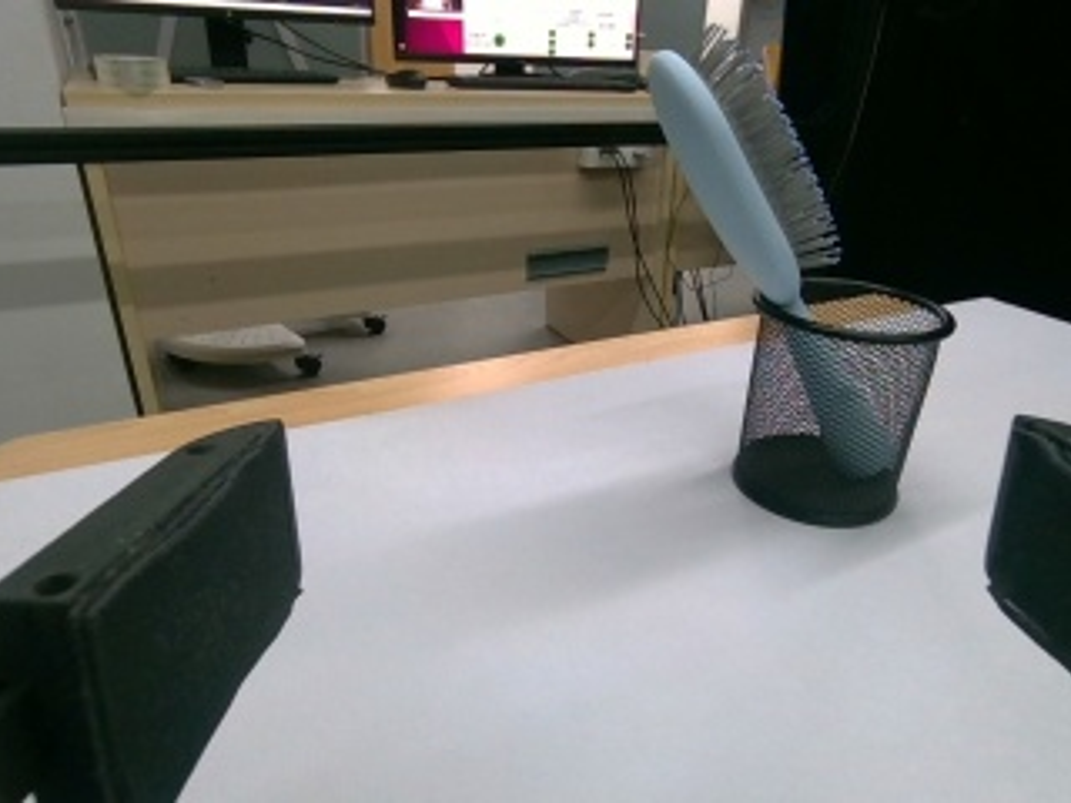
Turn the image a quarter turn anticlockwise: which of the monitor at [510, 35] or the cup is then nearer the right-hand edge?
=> The cup
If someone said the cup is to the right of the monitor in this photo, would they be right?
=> Yes
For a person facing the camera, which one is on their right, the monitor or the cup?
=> The monitor
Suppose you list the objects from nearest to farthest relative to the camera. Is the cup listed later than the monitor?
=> No
